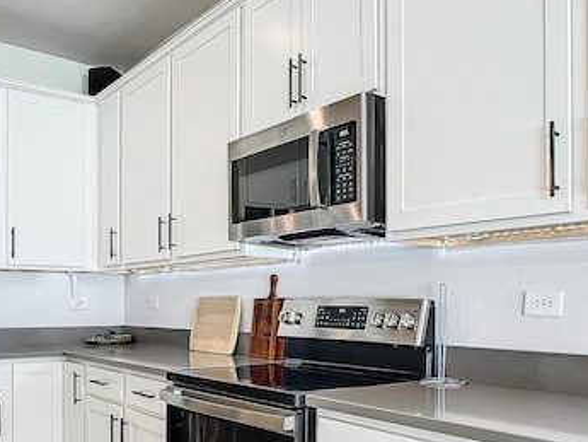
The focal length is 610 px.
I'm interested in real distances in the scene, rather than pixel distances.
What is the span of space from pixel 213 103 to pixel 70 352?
5.17ft

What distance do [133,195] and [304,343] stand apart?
139 cm

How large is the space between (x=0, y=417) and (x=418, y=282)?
2.28 metres

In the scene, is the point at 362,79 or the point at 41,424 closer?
the point at 362,79

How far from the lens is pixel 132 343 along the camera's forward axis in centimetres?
382

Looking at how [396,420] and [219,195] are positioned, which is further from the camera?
[219,195]

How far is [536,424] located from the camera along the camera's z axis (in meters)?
1.29

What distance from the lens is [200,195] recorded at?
278 centimetres

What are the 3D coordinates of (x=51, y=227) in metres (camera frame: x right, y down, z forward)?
(-1.42, 0.05, 3.55)

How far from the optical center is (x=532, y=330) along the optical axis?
5.99 ft

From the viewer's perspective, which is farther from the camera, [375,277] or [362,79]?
[375,277]

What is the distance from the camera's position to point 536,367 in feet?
5.88

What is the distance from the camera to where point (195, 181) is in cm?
282

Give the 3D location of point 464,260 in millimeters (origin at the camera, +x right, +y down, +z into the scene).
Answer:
(569, 135, 2047)

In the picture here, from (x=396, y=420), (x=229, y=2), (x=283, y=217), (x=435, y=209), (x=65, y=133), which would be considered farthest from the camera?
(x=65, y=133)

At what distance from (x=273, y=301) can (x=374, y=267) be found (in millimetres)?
592

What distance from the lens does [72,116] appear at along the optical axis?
3691 millimetres

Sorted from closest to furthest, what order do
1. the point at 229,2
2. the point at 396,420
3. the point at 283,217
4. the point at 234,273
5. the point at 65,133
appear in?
the point at 396,420, the point at 283,217, the point at 229,2, the point at 234,273, the point at 65,133

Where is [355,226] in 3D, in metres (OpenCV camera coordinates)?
(0.19, 0.02, 1.96)

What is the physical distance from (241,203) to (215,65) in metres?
0.66

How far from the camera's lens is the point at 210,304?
3.16 metres

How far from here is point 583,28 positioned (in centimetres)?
146

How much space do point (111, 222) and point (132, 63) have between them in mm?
1188
